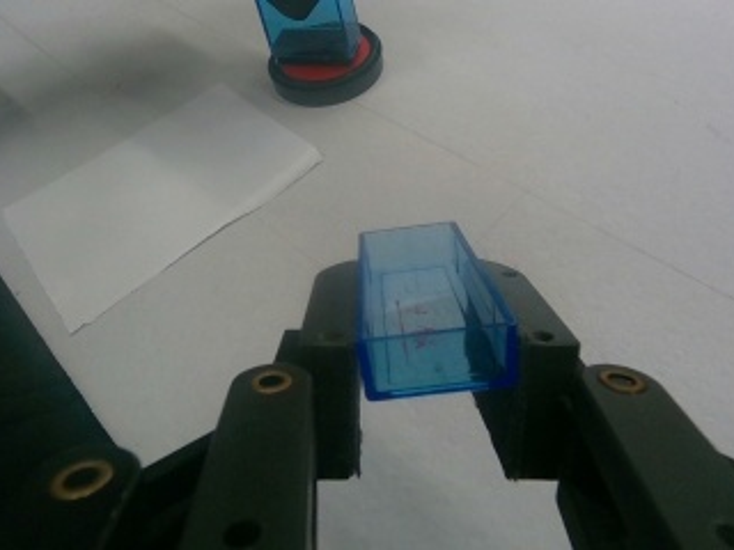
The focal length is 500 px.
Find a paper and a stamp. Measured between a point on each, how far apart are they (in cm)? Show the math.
Paper: at (161, 195), depth: about 26.5 cm
Stamp: at (308, 26), depth: about 26.7 cm
Gap across the image: about 12.0 cm
Depth gap = 26.7 - 26.5 = 0.2 cm
Total distance = sqrt(gap across the image^2 + depth gap^2) = sqrt(12.0^2 + 0.2^2) = 12.0 cm
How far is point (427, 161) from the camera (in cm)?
25.2
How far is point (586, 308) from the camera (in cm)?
19.6
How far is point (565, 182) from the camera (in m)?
0.233
